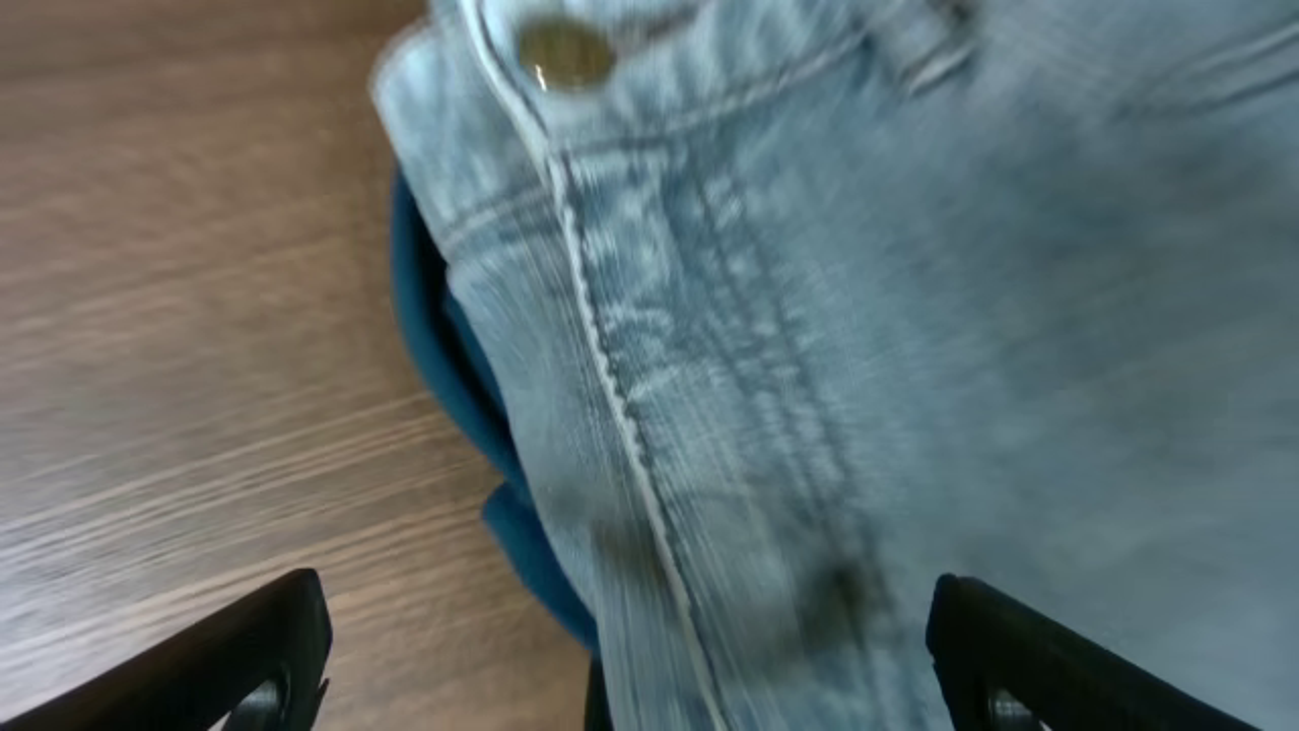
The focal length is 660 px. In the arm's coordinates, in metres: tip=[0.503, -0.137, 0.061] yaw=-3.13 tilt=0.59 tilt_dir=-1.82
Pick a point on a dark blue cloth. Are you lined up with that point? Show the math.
Dark blue cloth: pixel (443, 348)
Going straight down, the gripper lands at: (596, 542)
Gap right in the image ≈ -0.036 m
Gap up in the image ≈ 0.045 m
Image right, in the arm's axes = (cos(yaw), sin(yaw)) = (cos(-3.13), sin(-3.13)) = (-1.000, -0.012)
Image up, in the arm's axes = (-sin(yaw), cos(yaw)) = (0.012, -1.000)
Move = gap right × image right + gap up × image up = -0.036 × (-1.000, -0.012) + 0.045 × (0.012, -1.000) = (0.037, -0.045) m
Target = tip + move = (0.503, -0.137) + (0.037, -0.045) = (0.540, -0.182) m
Length of the move = √(0.037² + (-0.045)²) = 0.058 m
Lined up (within 0.02 m)? 0.058 ≥ 0.02, so no
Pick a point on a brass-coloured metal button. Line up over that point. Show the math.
Brass-coloured metal button: pixel (565, 51)
Going straight down, the gripper lands at: (596, 542)
Gap right in the image ≈ -0.013 m
Gap up in the image ≈ 0.091 m
Image right, in the arm's axes = (cos(yaw), sin(yaw)) = (cos(-3.13), sin(-3.13)) = (-1.000, -0.012)
Image up, in the arm's axes = (-sin(yaw), cos(yaw)) = (0.012, -1.000)
Move = gap right × image right + gap up × image up = -0.013 × (-1.000, -0.012) + 0.091 × (0.012, -1.000) = (0.014, -0.091) m
Target = tip + move = (0.503, -0.137) + (0.014, -0.091) = (0.517, -0.228) m
Length of the move = √(0.014² + (-0.091)²) = 0.092 m
Lined up already (within 0.02 m)? 0.092 ≥ 0.02, so no
